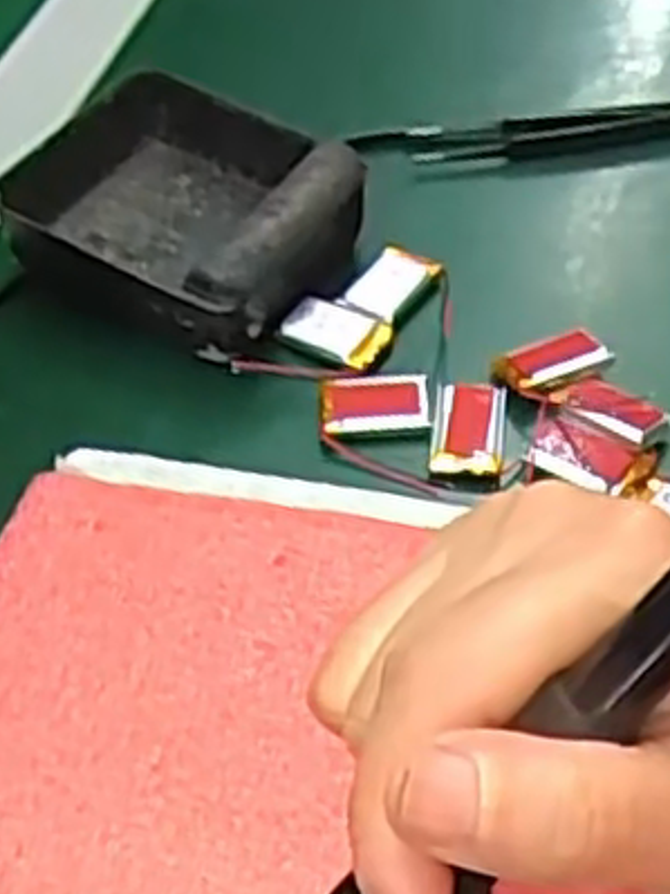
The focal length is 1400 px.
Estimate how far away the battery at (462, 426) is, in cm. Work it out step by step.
Opposite edges: (468, 383), (468, 480)
True size ≈ 2.8 cm
Apparent size = 480 − 383 = 97 px
Depth = focal length × true size / apparent size = 1400 × 2.8 / 97 = 40.4 cm
